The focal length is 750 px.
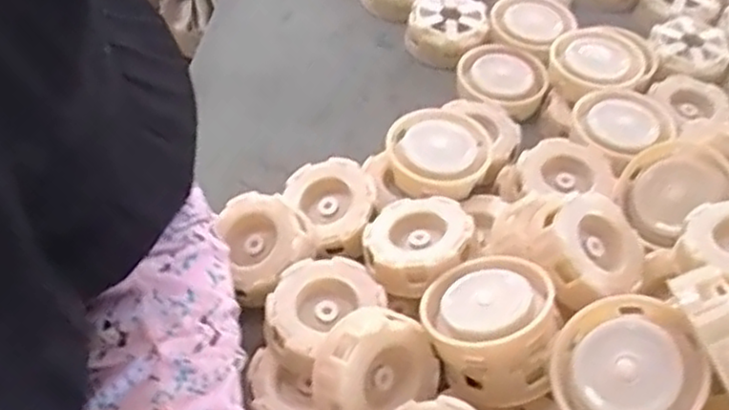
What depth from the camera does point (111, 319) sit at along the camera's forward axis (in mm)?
302

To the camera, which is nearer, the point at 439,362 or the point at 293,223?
the point at 439,362

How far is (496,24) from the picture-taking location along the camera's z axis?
54.3 cm

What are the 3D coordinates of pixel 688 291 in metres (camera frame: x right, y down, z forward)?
(0.131, 0.035, 0.299)

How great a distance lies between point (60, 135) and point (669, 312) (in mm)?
248

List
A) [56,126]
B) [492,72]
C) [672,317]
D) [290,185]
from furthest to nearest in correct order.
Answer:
[492,72] > [290,185] > [672,317] > [56,126]

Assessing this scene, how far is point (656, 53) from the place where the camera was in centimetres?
54.0

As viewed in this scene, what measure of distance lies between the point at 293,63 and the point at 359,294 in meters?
0.24

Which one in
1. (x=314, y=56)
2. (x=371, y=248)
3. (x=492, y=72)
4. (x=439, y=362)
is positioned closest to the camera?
(x=439, y=362)

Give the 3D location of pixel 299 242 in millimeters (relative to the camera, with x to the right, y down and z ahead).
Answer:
(-35, 20, 400)

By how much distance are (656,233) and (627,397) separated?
13.7 cm

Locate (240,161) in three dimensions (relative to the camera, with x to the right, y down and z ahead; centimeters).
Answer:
(-7.8, -2.8, 47.6)

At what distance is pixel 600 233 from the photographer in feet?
1.25

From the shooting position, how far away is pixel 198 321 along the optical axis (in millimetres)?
312

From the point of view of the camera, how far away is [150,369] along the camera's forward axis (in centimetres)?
29.1

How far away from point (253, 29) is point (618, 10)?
0.28 meters

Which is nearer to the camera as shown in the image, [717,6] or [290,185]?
[290,185]

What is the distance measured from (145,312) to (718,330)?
227 millimetres

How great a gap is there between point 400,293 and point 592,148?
154 millimetres

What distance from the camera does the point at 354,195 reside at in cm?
43.6

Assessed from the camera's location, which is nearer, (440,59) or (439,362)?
(439,362)

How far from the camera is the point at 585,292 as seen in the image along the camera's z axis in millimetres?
358

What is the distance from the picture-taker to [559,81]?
501 mm
